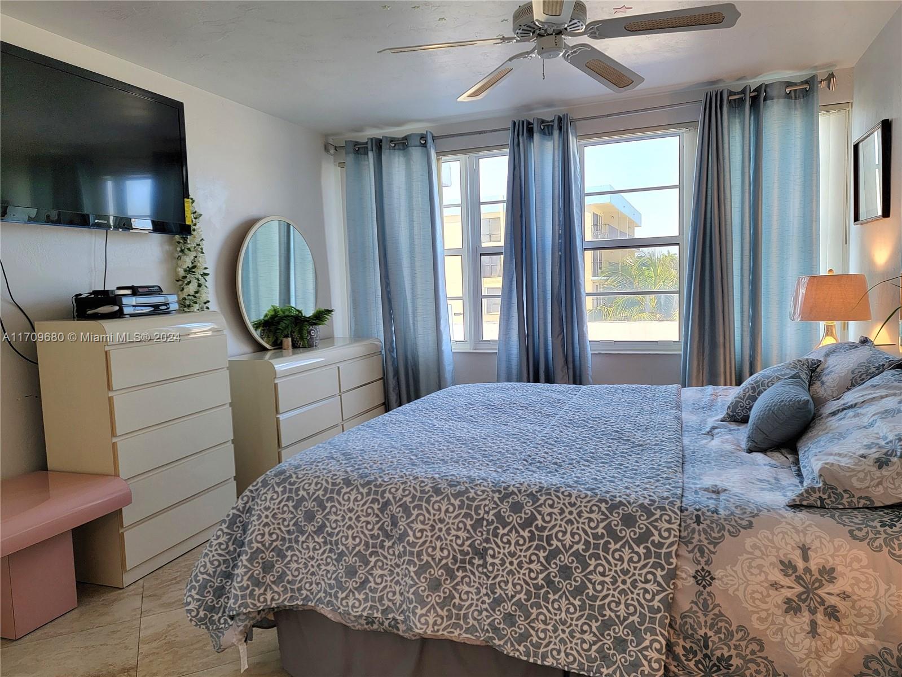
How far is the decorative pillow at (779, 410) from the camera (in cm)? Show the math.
Endpoints: (781, 380), (780, 447)
Actual size ≈ 24.4 cm
Size in pixels = √((781 - 780)² + (447 - 380)²) = 67 px
Focal length ≈ 630 px
Distance = focal length × actual size / size in pixels = 630 × 24.4 / 67 = 229.4 cm
